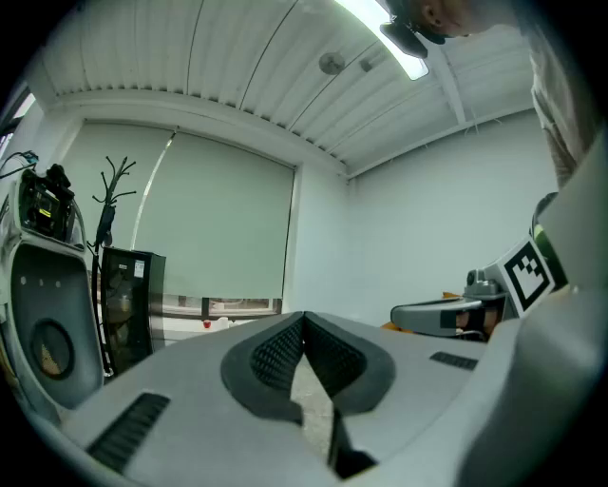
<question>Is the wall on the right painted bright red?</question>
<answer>No, it's white.</answer>
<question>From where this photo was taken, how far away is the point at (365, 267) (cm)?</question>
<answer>Approx. 202 cm.</answer>
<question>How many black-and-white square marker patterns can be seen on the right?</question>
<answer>There is one marker pattern.</answer>
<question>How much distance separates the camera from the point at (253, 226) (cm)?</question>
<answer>Approx. 162 cm.</answer>
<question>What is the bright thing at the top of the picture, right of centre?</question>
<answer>A ceiling light</answer>
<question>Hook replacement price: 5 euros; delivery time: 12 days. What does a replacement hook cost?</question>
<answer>A replacement hook costs 5 euros.</answer>
